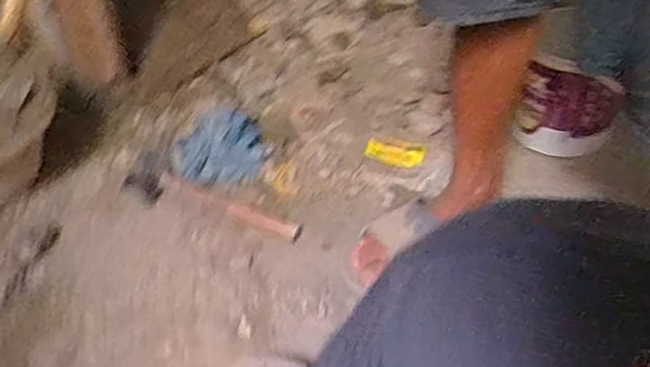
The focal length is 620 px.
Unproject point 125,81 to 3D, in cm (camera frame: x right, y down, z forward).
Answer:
(-38.9, -19.9, 120.5)

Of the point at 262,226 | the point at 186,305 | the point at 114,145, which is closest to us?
the point at 186,305

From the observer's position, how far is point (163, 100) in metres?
1.160

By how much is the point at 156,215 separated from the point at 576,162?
0.730m

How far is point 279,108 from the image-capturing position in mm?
1172

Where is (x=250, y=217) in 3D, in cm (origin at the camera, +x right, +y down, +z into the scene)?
(-11.9, 5.4, 98.8)

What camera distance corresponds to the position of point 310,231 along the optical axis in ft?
3.312

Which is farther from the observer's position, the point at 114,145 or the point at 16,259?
the point at 114,145

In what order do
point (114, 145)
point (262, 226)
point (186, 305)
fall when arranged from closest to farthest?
point (186, 305), point (262, 226), point (114, 145)

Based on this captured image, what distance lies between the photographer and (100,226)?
38.97 inches

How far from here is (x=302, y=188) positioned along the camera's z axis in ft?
3.482

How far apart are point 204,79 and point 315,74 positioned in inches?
9.10

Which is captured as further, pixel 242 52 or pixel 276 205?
pixel 242 52

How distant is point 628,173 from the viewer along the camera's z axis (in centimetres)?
108.2

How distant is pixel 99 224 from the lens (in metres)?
0.992

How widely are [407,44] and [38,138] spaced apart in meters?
0.752

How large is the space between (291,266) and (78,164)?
16.02 inches

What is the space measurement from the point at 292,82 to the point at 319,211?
0.321m

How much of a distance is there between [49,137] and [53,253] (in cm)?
20.0

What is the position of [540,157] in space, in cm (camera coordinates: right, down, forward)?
(38.7, -4.7, 111.0)

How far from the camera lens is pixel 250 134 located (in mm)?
1095

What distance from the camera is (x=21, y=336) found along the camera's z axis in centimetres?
85.7

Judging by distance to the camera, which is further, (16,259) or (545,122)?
(545,122)
